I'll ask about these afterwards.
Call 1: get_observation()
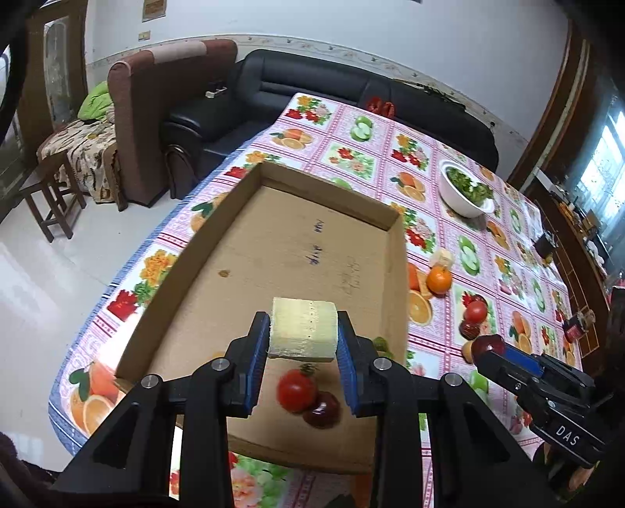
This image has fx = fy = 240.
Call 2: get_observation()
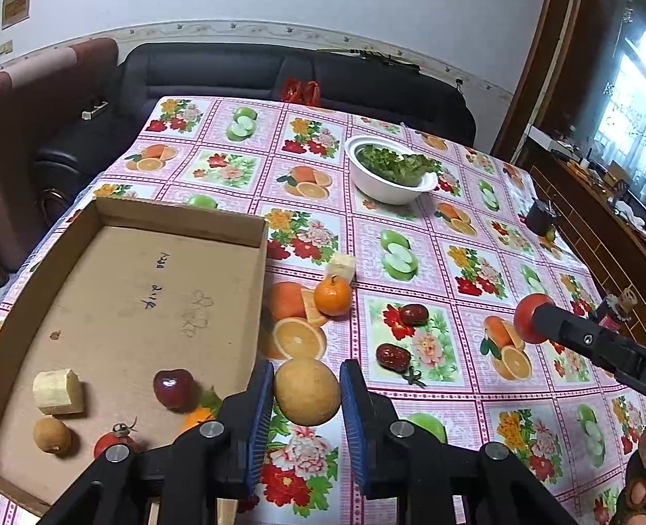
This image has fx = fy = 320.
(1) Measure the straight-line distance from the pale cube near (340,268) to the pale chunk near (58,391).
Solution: The Euclidean distance from the pale cube near (340,268) to the pale chunk near (58,391) measures 268 mm.
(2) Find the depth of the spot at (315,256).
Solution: The camera sees the spot at (315,256) at a depth of 353 mm.
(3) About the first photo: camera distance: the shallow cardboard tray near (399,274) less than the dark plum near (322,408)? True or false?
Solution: False.
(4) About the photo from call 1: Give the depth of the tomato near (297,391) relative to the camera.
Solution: From the lens, the tomato near (297,391) is about 151 mm away.
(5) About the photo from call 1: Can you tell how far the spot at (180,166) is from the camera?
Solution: The camera's distance to the spot at (180,166) comes out to 1179 mm.
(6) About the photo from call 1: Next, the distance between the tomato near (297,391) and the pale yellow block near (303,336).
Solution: The pale yellow block near (303,336) lies at a distance from the tomato near (297,391) of about 76 mm.
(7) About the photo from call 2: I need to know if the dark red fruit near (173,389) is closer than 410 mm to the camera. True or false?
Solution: True.
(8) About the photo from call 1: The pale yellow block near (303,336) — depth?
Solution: The pale yellow block near (303,336) is at a depth of 104 mm.
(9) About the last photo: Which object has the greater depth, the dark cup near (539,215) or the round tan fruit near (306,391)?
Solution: Between the round tan fruit near (306,391) and the dark cup near (539,215), the one that lies farther from the camera is the dark cup.
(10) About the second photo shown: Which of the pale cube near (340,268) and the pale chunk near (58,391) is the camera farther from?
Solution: Checking the pale cube near (340,268) against the pale chunk near (58,391), the farther from the camera turns out to be the pale cube.
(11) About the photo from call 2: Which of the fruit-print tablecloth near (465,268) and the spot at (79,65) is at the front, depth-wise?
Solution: Looking at the fruit-print tablecloth near (465,268) and the spot at (79,65), the camera sits closer to the fruit-print tablecloth near (465,268).
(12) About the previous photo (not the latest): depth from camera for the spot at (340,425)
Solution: The spot at (340,425) has a depth from the camera of 164 mm.
